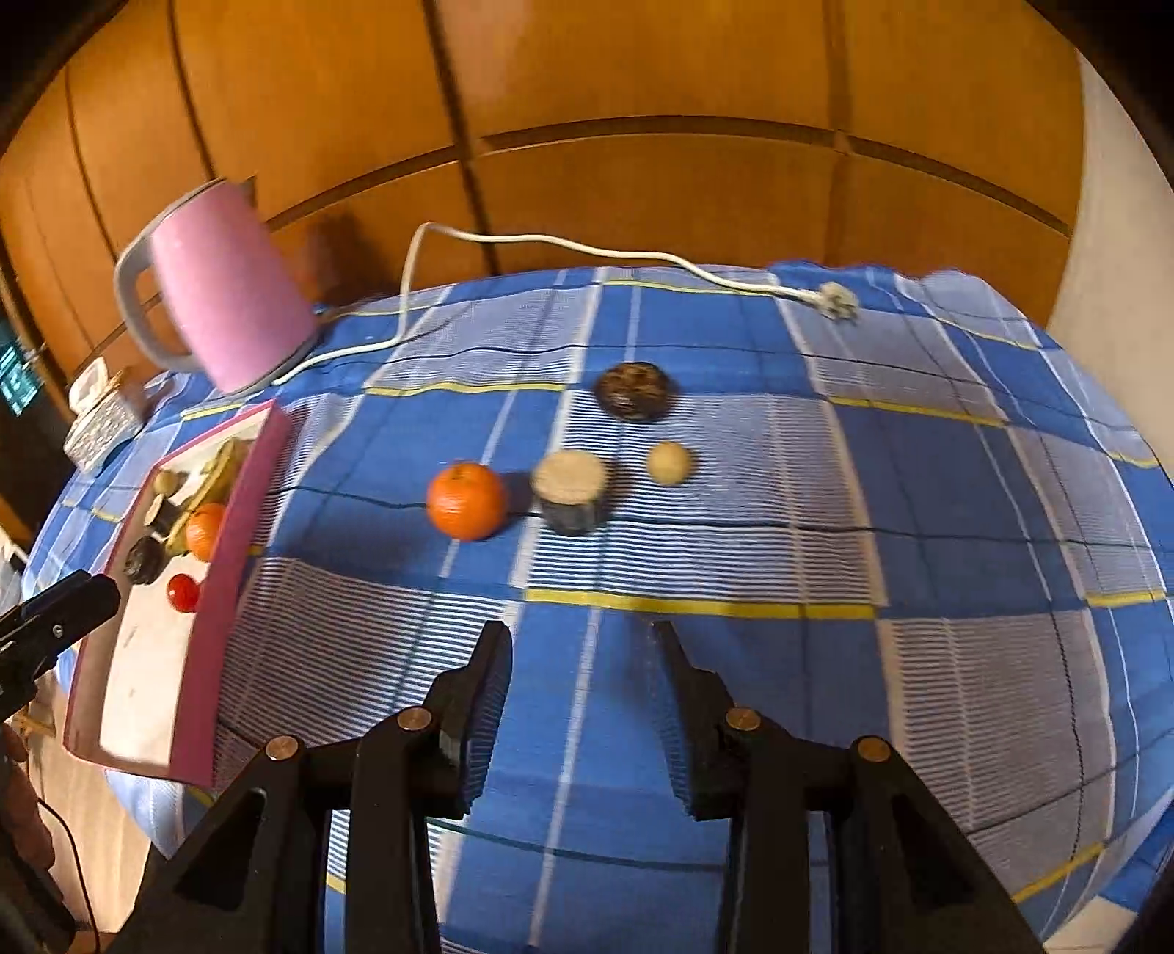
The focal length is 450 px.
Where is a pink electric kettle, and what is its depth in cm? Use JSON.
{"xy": [238, 310], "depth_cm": 31.9}
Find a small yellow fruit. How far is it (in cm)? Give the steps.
Location: (670, 461)
Endpoints: (646, 463), (693, 463)
Size in the image = 693 − 646 = 47 px
True size ≈ 2.4 cm
Depth = focal length × true size ÷ size in the image = 450 × 2.4 ÷ 47 = 23.0 cm
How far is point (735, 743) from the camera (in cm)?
7.1
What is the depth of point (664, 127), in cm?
31.2
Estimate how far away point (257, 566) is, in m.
0.227
